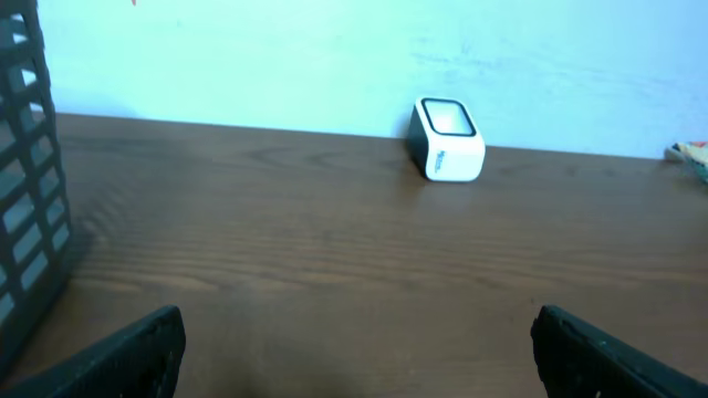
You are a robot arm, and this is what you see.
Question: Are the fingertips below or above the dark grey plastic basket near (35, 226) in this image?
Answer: below

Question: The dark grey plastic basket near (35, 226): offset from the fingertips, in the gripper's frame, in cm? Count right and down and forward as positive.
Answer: -20.6, 4.3, 12.6

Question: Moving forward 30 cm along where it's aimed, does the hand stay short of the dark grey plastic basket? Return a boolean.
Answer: false

